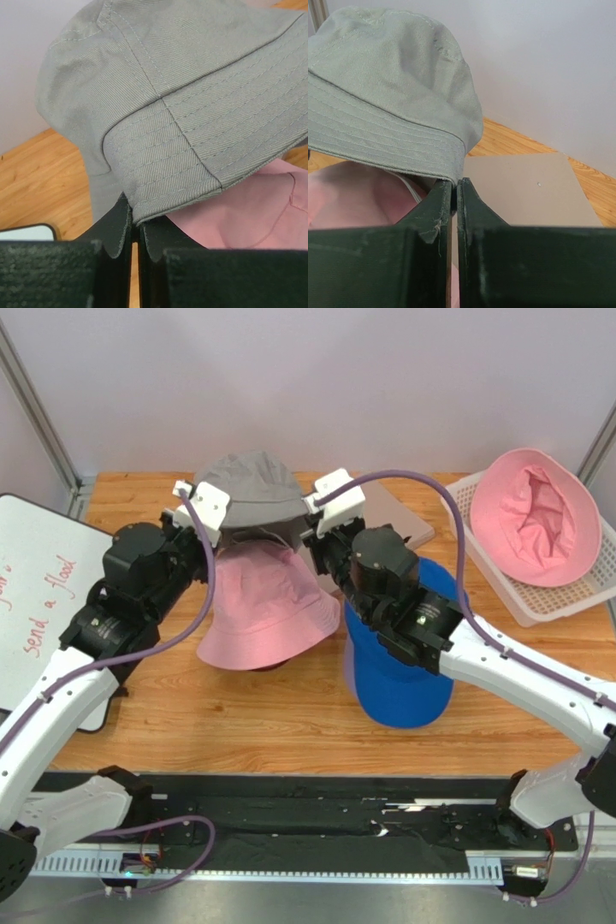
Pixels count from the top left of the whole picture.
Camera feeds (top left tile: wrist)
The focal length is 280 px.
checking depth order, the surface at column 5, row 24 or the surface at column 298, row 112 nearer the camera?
the surface at column 298, row 112
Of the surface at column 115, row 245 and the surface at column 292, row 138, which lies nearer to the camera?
the surface at column 115, row 245
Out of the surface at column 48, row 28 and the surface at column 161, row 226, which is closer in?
the surface at column 161, row 226
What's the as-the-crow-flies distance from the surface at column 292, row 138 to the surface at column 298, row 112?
1.2 cm
